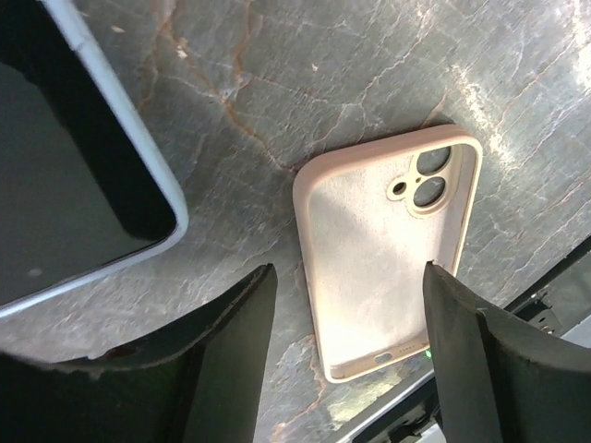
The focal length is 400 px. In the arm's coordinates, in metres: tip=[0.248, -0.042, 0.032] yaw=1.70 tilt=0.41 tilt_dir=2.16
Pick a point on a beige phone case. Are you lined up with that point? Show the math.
Beige phone case: at (372, 235)
Going straight down, the gripper lands at: (331, 236)
Gap right in the picture ≈ 0.019 m
Gap up in the picture ≈ -0.007 m
Picture right, in the arm's axes = (cos(yaw), sin(yaw)) = (cos(1.70), sin(1.70)) = (-0.129, 0.992)
Picture up, in the arm's axes = (-sin(yaw), cos(yaw)) = (-0.992, -0.129)
Move = gap right × picture right + gap up × picture up = 0.019 × (-0.129, 0.992) + (-0.007) × (-0.992, -0.129) = (0.004, 0.020) m
Target = tip + move = (0.248, -0.042) + (0.004, 0.020) = (0.252, -0.022) m
Distance to move = √(0.004² + 0.020²) = 0.02040 m
Lined up (within 0.02 m)? 0.02040 ≥ 0.02, so no
